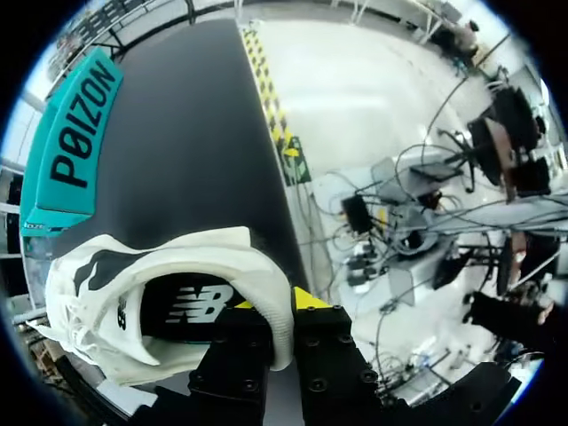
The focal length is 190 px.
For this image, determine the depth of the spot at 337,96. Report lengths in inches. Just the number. 43.9
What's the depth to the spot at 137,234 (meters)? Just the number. 0.233
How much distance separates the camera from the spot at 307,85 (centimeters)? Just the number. 110.6
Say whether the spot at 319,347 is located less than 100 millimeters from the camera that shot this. yes
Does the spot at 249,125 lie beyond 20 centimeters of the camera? yes
